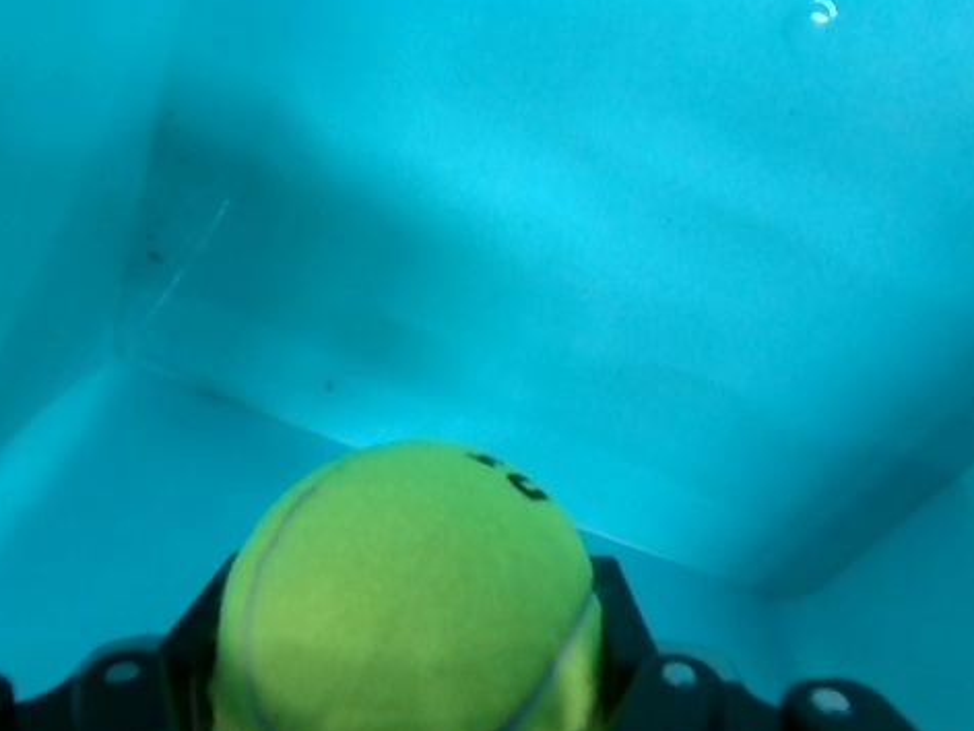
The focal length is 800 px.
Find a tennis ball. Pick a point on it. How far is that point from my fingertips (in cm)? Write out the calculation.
Where the fingertips would meet: pixel (429, 591), depth ≈ 16.4 cm
Tennis ball: pixel (409, 639), depth ≈ 10.8 cm
Forward = object depth − fingertip depth = 10.8 − 16.4 = -5.6 cm
Right of the fingertips ≈ 0.1 cm
Down from the fingertips ≈ -1.4 cm
Distance = √(forward² + right² + down²) = √((-5.6)² + 0.1² + (-1.4)²) = 5.8 cm
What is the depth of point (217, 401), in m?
0.219
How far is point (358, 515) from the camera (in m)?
0.119
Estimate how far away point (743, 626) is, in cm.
24.5
